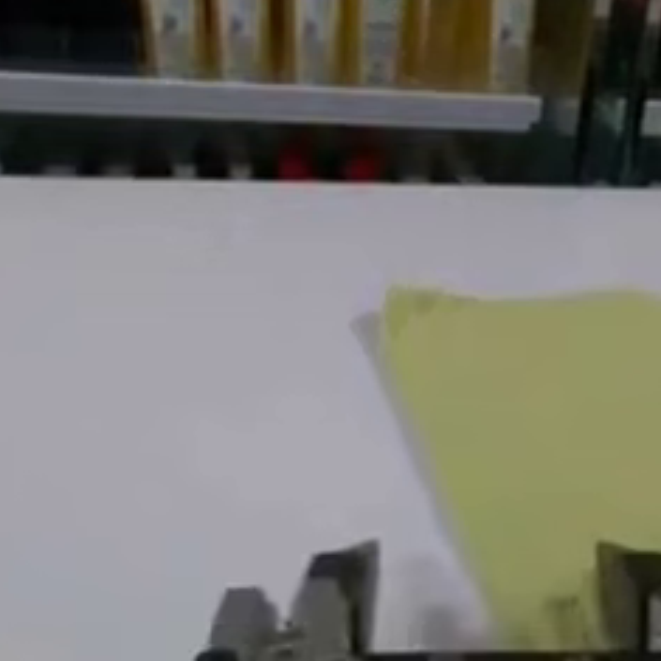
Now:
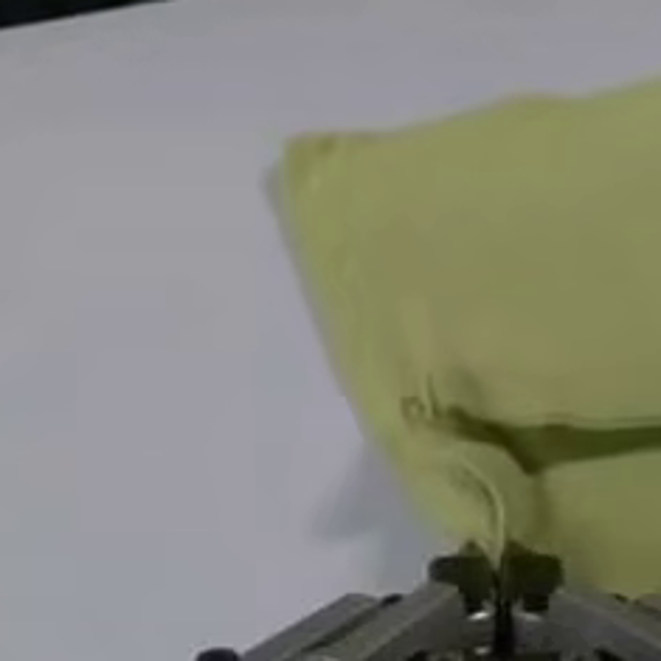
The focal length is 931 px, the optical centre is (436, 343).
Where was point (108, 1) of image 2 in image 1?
[147, 156]
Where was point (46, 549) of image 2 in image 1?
out of view
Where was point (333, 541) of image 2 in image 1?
out of view
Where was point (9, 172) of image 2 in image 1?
[37, 362]
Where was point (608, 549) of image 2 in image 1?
out of view
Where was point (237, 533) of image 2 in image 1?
out of view
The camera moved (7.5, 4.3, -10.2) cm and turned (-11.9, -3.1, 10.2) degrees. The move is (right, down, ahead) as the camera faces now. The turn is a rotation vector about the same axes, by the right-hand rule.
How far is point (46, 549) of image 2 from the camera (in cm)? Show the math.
Match in image 1: out of view, so can't triangulate
Depth ≈ 27.2 cm
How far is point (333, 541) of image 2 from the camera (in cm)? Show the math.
Match in image 1: out of view, so can't triangulate
Depth ≈ 26.6 cm
